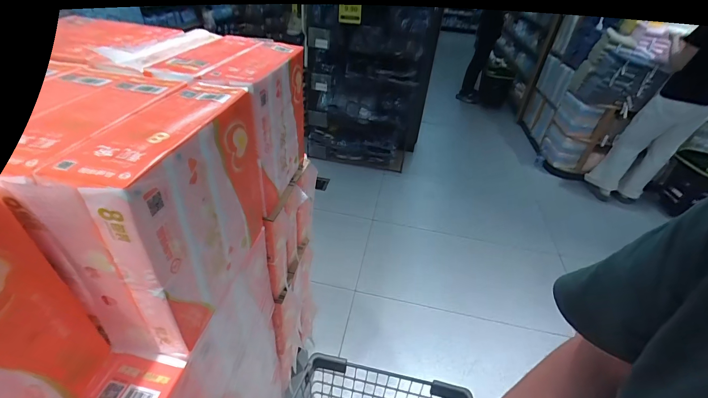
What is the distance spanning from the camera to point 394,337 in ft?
5.145

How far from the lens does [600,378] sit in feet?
1.262

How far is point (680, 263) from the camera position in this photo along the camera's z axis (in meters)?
0.247

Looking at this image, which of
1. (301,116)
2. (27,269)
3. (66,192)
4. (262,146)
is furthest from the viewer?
(301,116)

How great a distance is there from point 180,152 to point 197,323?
0.253 m

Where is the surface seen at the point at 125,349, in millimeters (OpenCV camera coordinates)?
(-314, 208, 447)

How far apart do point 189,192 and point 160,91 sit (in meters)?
0.181

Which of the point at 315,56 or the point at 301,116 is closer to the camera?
the point at 301,116

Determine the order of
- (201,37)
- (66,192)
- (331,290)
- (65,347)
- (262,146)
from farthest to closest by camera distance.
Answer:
1. (331,290)
2. (201,37)
3. (262,146)
4. (65,347)
5. (66,192)

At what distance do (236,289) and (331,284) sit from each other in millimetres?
1254

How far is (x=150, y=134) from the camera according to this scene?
36.1cm

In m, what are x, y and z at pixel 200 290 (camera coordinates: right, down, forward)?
(-0.215, 0.129, 0.454)

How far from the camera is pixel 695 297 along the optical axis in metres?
0.233

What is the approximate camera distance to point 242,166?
523 mm

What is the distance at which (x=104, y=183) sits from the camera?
0.934ft

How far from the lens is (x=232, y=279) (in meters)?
0.562

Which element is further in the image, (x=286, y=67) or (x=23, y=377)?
(x=286, y=67)

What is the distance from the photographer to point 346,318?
64.03 inches

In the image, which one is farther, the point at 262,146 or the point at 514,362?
the point at 514,362

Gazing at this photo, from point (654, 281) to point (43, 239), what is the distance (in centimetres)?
56.8

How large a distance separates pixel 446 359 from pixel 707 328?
1428 millimetres

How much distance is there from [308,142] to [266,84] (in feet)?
6.956

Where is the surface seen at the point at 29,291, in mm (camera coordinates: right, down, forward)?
(-318, 91, 318)
